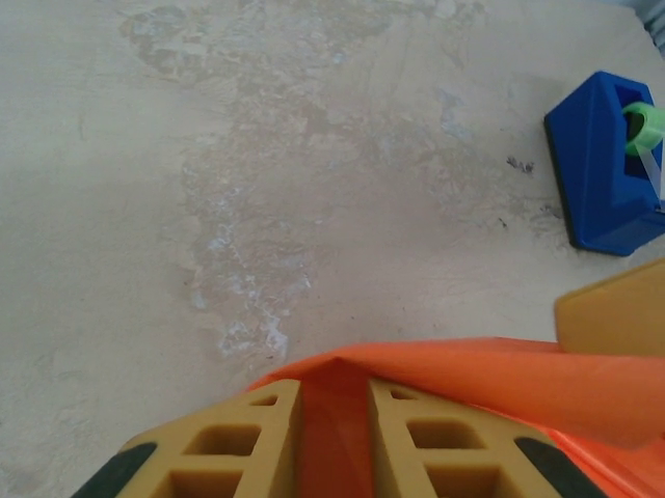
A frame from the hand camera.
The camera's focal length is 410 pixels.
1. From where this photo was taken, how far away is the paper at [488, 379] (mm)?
77
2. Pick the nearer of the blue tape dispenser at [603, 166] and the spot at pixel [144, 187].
spot at pixel [144, 187]
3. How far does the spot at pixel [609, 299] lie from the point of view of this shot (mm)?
106
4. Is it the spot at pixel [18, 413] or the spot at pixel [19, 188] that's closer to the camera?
spot at pixel [18, 413]
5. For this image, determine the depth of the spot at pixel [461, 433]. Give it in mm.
71
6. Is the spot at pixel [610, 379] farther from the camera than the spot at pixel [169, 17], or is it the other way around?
spot at pixel [169, 17]
